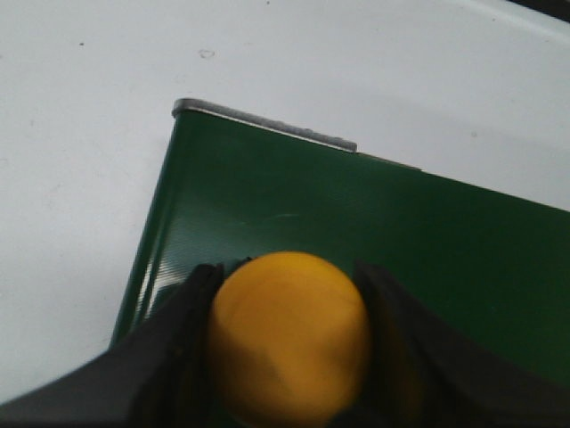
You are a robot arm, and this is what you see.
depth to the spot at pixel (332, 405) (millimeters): 98
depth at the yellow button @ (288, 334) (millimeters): 99
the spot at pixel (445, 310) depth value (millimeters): 188
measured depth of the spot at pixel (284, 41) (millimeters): 283
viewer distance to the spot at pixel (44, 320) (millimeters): 216
